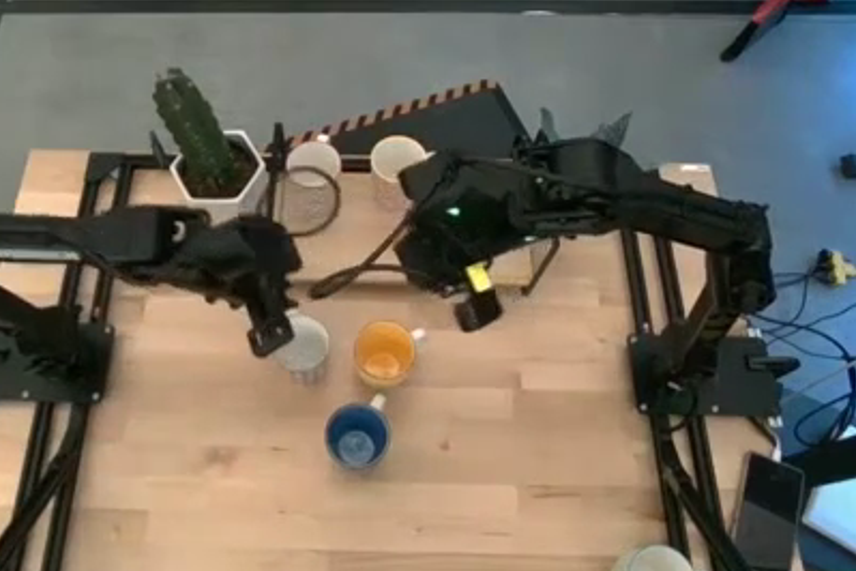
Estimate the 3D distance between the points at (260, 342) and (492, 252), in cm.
29.5
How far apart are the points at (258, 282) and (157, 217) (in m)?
0.145
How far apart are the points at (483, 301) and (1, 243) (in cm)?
48.0
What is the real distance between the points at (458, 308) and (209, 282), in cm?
27.1
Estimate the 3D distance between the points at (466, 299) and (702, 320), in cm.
31.1
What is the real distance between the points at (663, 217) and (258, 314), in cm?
45.2
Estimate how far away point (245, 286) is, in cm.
79.3
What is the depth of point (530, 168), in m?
0.590
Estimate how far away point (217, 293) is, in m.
0.773
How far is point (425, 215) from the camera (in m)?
0.702
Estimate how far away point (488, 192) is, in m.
0.580
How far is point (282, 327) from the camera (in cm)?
78.7
